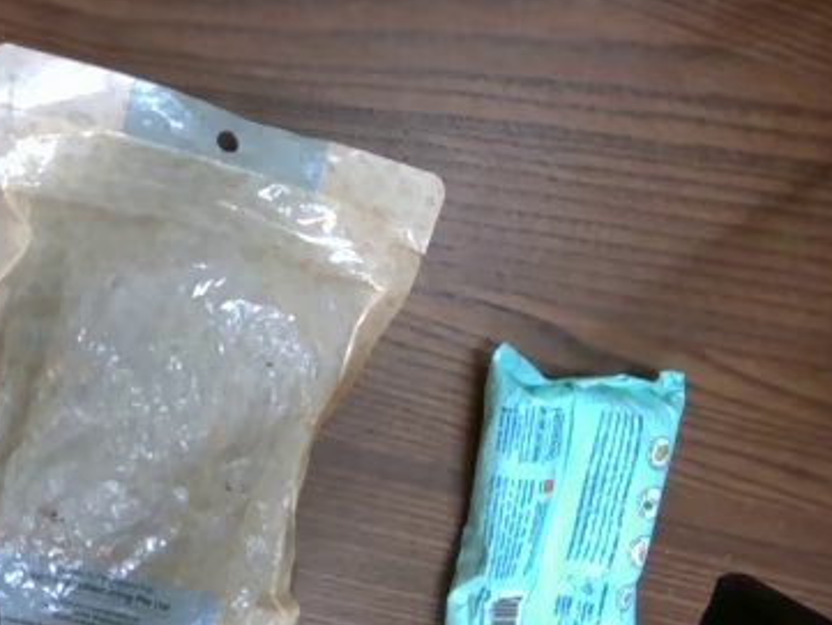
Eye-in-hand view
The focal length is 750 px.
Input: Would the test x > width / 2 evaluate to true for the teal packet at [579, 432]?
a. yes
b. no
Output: a. yes
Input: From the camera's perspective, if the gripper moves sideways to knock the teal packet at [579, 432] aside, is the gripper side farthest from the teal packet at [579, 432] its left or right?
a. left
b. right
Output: a. left
